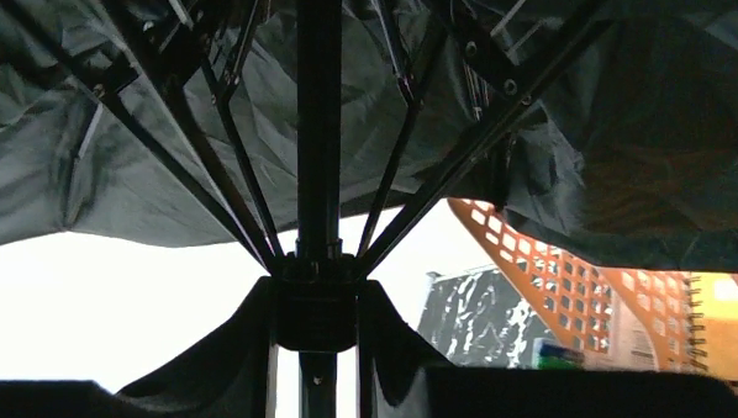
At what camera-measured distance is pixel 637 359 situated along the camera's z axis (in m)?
0.485

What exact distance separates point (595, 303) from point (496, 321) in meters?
0.256

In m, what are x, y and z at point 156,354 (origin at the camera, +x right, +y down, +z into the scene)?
(-0.314, 0.214, 0.768)

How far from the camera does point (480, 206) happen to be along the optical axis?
0.501 meters

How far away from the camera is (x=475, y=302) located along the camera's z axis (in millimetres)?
841

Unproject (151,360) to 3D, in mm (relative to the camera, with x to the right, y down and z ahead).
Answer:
(-320, 222, 764)

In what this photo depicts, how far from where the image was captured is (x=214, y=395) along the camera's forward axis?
68 millimetres

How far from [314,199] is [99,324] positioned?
0.743m

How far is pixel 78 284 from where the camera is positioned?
0.746 m

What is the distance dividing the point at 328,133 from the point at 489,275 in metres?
0.767

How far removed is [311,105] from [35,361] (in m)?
0.756

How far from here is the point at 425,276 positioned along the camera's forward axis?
1035mm

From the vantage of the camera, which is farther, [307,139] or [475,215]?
[475,215]

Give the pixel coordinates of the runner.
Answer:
[316, 297]

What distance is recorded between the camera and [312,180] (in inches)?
4.85

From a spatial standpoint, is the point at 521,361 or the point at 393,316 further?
the point at 521,361

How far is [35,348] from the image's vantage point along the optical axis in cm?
69.7
